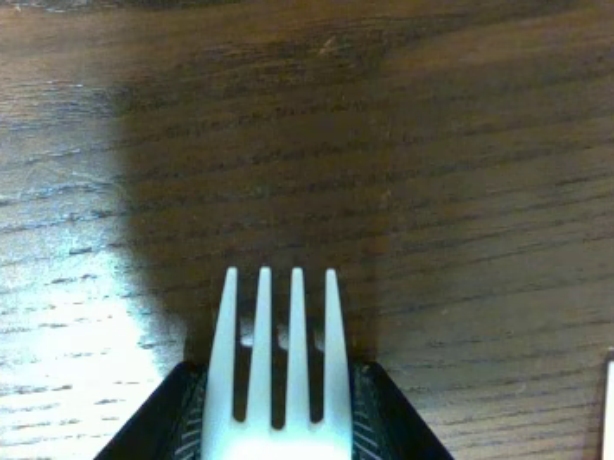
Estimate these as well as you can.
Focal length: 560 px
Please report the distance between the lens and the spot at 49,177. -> Depth: 3.3 inches.
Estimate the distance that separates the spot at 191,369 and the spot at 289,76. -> My estimate is 2.0 inches.
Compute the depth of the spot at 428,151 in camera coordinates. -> It's roughly 3.3 inches from the lens.
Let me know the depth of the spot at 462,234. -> About 3.5 inches.
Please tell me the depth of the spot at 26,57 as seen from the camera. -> Its depth is about 3.0 inches.
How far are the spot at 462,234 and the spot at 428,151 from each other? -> That's roughly 0.6 inches.
